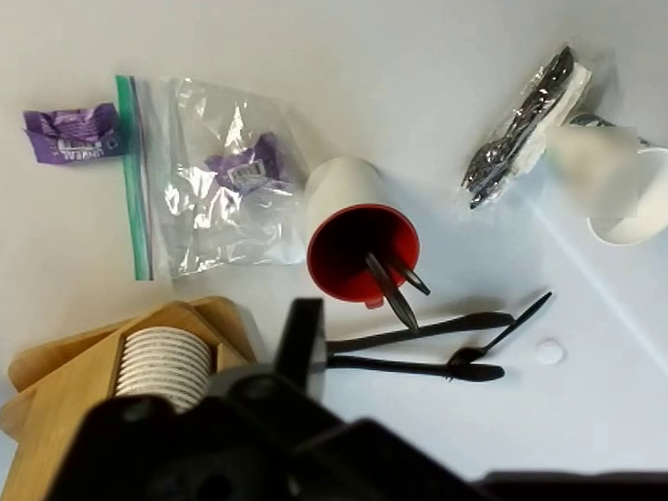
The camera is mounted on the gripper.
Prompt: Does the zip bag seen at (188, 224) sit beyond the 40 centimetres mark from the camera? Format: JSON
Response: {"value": true}

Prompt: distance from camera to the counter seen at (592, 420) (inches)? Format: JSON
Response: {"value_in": 32.2}

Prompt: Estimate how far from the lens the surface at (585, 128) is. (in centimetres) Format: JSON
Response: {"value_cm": 56.3}

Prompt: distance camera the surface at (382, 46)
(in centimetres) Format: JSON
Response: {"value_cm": 55.0}

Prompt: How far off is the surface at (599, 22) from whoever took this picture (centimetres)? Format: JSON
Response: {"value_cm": 56.0}

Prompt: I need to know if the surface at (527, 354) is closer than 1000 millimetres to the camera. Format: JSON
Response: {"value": true}

